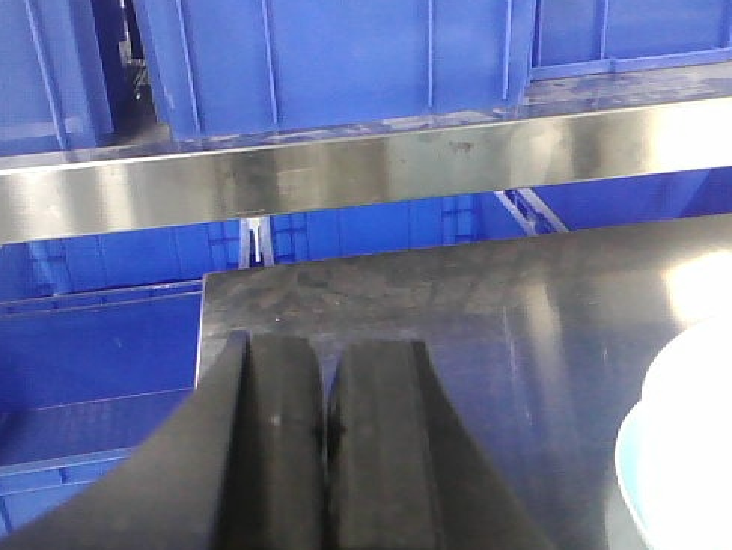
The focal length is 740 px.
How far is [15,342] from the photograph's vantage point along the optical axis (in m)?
1.090

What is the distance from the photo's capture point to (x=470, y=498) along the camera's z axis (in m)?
0.083

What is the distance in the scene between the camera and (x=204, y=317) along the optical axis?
1.806 feet

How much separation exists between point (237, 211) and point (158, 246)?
850 millimetres

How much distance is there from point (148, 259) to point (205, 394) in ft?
4.453

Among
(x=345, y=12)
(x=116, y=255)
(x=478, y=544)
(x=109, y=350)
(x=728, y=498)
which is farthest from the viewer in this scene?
(x=116, y=255)

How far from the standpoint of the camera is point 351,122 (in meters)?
0.627

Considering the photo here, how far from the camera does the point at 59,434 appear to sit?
1091 millimetres

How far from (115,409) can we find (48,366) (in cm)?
12.0

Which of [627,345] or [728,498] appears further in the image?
[627,345]

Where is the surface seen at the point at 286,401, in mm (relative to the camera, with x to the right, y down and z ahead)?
(-11, 17, 103)

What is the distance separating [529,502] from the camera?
38.7 cm

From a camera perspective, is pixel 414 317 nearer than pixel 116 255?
Yes

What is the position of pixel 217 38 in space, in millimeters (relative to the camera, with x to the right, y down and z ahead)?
(-119, -190, 579)

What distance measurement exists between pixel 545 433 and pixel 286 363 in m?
0.349

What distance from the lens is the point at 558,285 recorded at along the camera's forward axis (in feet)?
1.858

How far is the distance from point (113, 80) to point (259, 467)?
0.624m

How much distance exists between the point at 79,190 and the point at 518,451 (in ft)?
1.205

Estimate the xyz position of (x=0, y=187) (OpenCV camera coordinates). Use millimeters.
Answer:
(-277, -66, 543)

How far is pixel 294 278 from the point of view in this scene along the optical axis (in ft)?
1.947

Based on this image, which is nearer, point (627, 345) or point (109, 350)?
point (627, 345)

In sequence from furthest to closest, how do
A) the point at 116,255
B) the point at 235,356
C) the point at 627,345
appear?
the point at 116,255 → the point at 627,345 → the point at 235,356

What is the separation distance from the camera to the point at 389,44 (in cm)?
60.9
